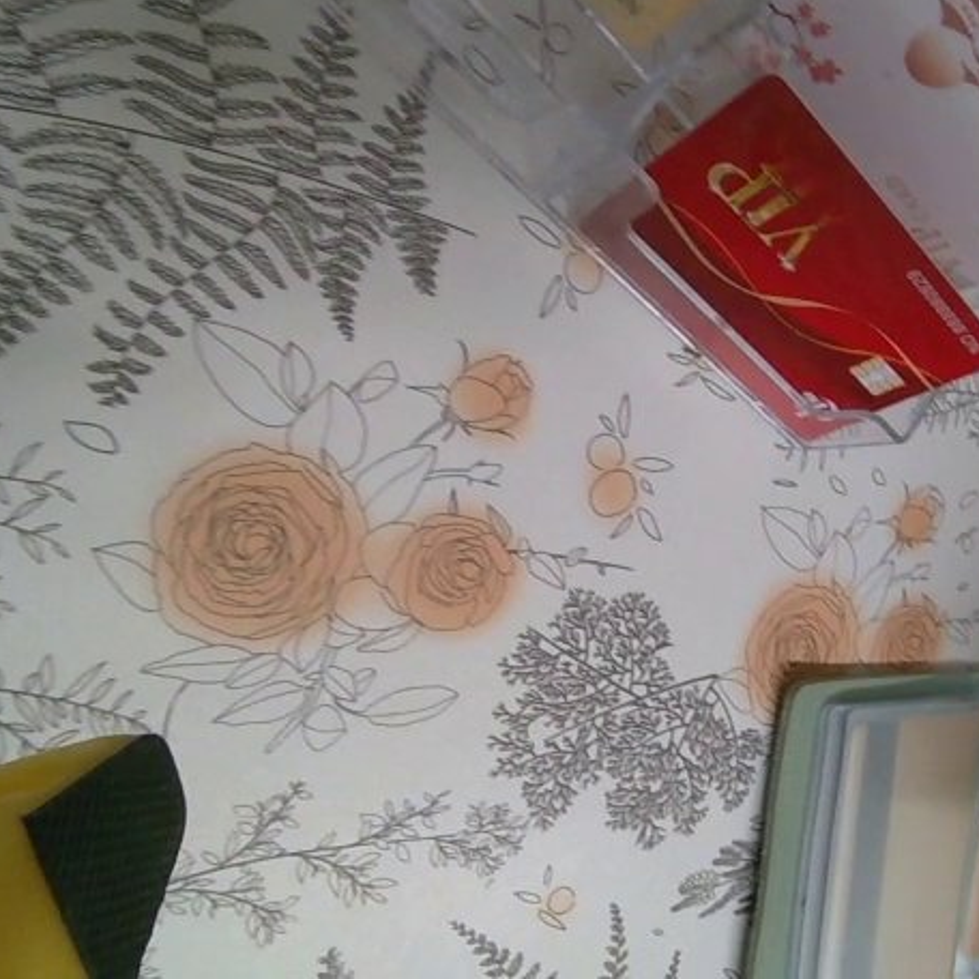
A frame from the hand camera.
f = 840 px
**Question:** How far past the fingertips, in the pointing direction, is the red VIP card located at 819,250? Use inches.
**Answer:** 4.1

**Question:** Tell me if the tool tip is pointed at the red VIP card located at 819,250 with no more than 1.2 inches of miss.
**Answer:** Nope

